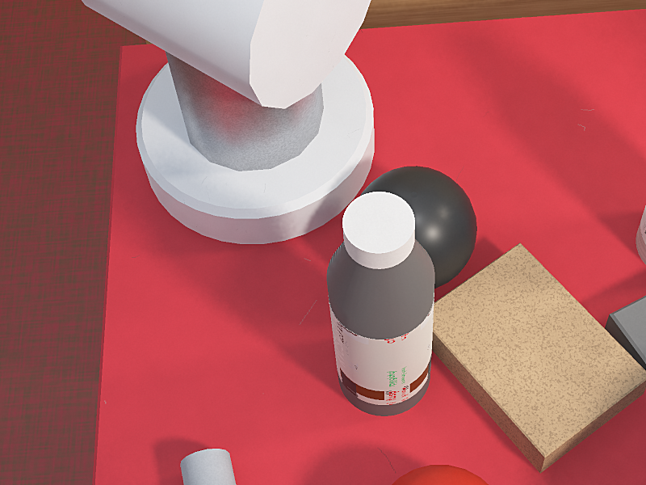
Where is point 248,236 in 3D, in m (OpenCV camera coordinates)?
(-0.041, -0.003, 0.644)

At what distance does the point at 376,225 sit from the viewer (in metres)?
0.480

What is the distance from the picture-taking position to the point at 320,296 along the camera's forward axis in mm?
636

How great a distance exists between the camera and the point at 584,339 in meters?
0.587

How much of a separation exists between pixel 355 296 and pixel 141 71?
0.942 ft

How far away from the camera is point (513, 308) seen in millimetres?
599

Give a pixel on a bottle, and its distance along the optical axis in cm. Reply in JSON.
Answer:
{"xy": [381, 306], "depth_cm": 50.1}

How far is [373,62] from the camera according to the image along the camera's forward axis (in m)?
0.717

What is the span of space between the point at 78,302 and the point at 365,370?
3.511 feet

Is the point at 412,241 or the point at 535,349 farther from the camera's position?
the point at 535,349

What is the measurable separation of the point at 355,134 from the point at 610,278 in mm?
160

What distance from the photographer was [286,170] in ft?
2.091

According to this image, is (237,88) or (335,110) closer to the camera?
(237,88)

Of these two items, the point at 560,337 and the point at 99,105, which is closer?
the point at 560,337

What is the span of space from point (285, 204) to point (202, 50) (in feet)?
0.419

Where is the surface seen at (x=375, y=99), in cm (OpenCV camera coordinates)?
(3.2, -8.7, 70.3)

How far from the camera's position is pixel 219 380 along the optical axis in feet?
2.014

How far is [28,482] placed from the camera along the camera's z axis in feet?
4.720
